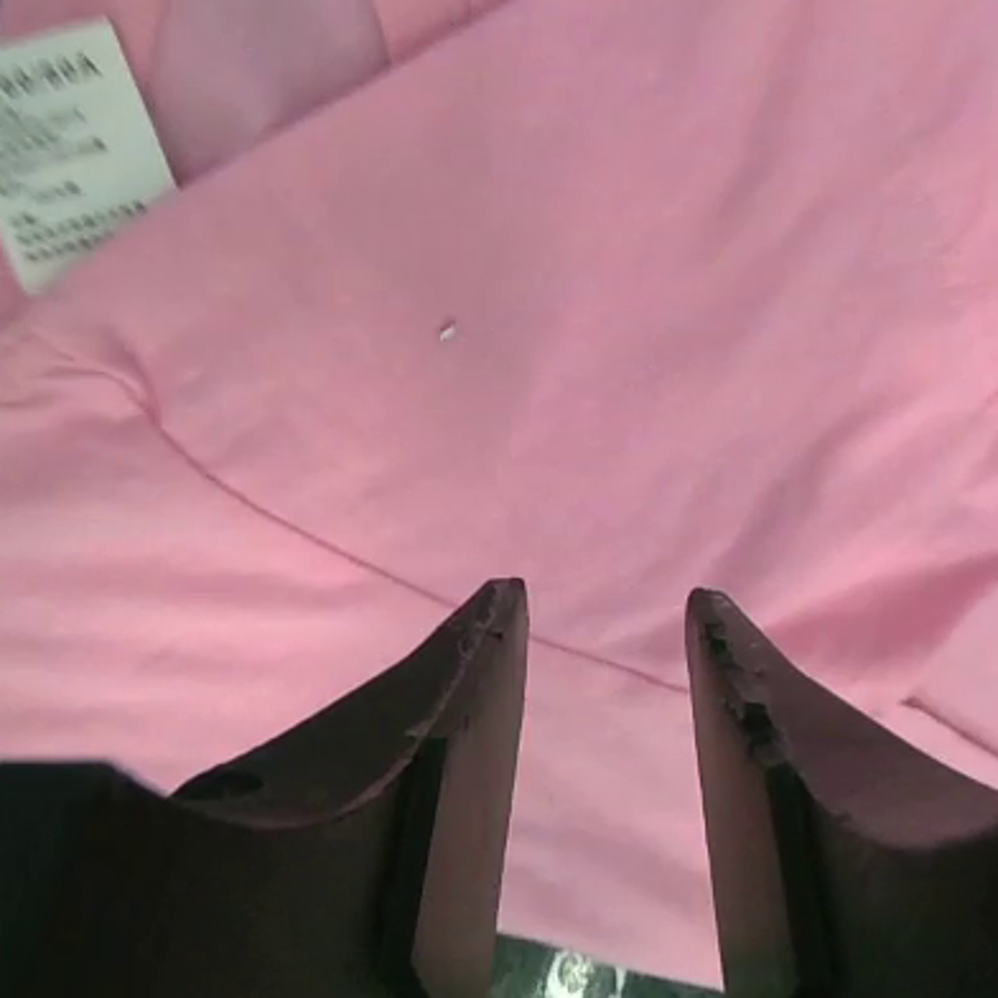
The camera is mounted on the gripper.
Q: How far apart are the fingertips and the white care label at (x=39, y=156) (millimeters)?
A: Approximately 122 mm.
